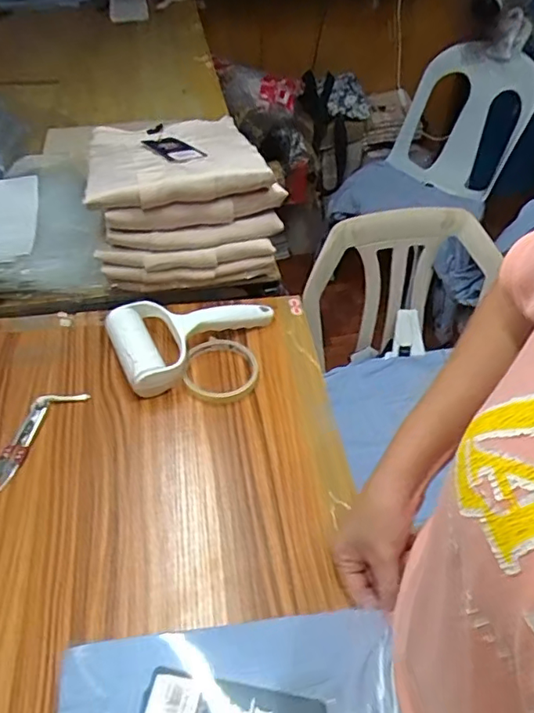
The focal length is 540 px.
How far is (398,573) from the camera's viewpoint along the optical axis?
0.41 metres

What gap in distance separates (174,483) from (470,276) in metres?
1.04

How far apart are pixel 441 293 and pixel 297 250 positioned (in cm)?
72.9

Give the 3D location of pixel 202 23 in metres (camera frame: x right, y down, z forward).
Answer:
(-0.182, -0.938, 1.531)

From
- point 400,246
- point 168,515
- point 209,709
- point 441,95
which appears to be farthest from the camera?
point 441,95

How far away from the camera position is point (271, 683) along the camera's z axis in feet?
1.22

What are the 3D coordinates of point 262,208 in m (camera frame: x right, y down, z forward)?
(-0.005, -0.180, 0.658)

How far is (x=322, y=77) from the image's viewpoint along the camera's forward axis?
6.646 feet

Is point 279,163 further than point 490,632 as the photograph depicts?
Yes

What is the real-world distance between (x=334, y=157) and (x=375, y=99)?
29.8 cm

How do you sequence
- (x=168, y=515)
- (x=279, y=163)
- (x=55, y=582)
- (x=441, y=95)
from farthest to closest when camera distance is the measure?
(x=441, y=95) → (x=279, y=163) → (x=168, y=515) → (x=55, y=582)

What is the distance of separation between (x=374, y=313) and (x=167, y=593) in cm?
80.8

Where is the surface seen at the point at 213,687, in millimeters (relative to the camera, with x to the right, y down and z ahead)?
(-36, 222, 365)

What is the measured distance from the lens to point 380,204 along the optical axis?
1.95 metres

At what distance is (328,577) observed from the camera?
462 millimetres

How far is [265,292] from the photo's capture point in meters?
0.72

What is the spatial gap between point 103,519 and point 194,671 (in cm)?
17.0

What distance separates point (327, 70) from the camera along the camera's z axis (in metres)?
2.03

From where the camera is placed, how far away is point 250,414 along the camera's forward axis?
57.3cm

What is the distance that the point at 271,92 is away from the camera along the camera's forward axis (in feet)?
6.02

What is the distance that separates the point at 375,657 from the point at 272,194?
488mm

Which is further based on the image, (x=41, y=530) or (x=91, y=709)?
(x=41, y=530)
